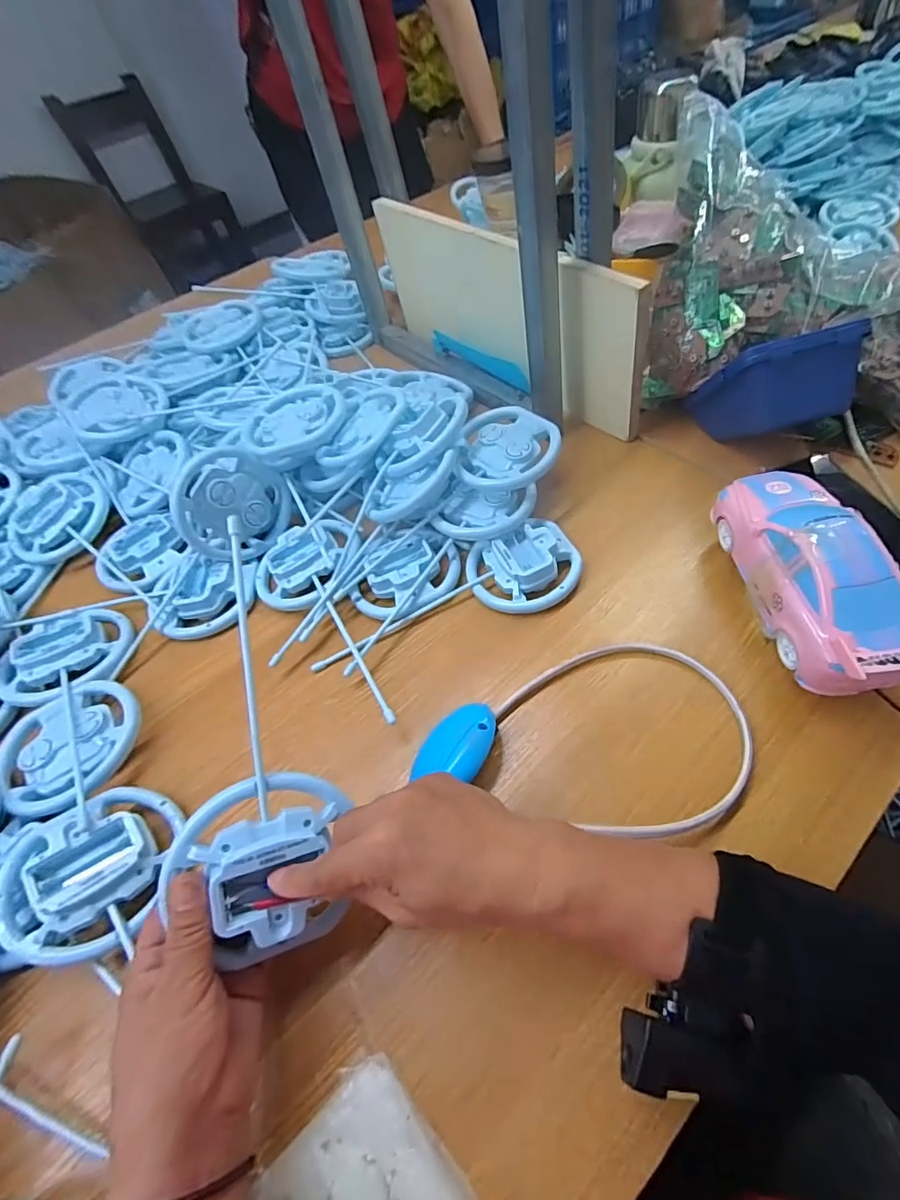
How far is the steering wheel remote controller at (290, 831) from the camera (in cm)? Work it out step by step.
Opposite edges: (237, 516), (161, 911)
Actual span ≈ 22.9 cm
Apparent span = √((237 - 161)² + (911 - 516)²) = 402 px
Focal length ≈ 520 px
Distance from the camera = focal length × actual span / apparent span = 520 × 22.9 / 402 = 29.6 cm
